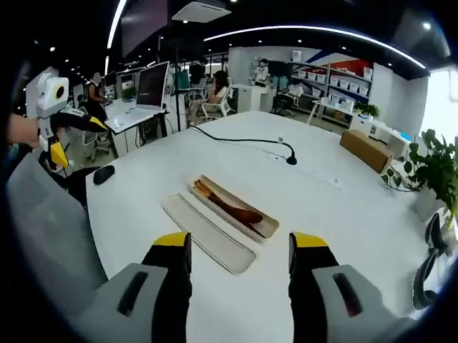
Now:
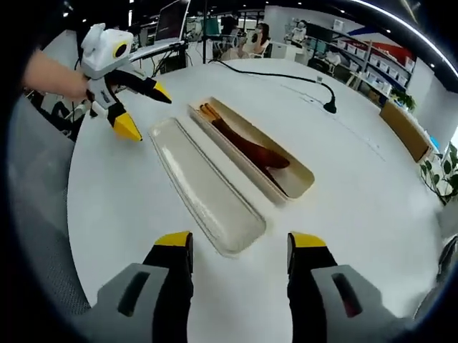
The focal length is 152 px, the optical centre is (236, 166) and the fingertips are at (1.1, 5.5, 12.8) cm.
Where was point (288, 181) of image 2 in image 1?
[264, 229]
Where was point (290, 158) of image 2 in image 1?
[263, 215]
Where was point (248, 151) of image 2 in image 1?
[235, 214]
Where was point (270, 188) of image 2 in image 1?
[252, 234]
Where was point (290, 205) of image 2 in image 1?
[267, 242]
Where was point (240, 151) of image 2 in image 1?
[230, 215]
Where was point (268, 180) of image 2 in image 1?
[251, 231]
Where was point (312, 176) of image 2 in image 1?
[277, 223]
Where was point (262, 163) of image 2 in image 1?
[246, 221]
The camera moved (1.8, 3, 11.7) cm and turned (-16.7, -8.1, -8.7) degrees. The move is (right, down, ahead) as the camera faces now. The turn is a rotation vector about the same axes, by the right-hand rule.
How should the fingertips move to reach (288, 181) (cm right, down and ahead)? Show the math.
Match in image 1: (264, 229)
Lens distortion: too large to triangulate
Depth ≈ 15.7 cm
Right of the camera ≈ 5.6 cm
Down from the camera ≈ 1.6 cm
From the fingertips = (right, down, depth) - fingertips = (5.6, 1.6, 15.7) - (1.1, 5.5, 12.8) = (4.5, -3.9, 2.9) cm
Between the fingers? no
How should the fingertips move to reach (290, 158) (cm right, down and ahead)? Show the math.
Match in image 1: (263, 215)
Lens distortion: too large to triangulate
Depth ≈ 17.4 cm
Right of the camera ≈ 6.5 cm
Down from the camera ≈ -0.9 cm
From the fingertips = (right, down, depth) - fingertips = (6.5, -0.9, 17.4) - (1.1, 5.5, 12.8) = (5.4, -6.4, 4.6) cm
Between the fingers? no
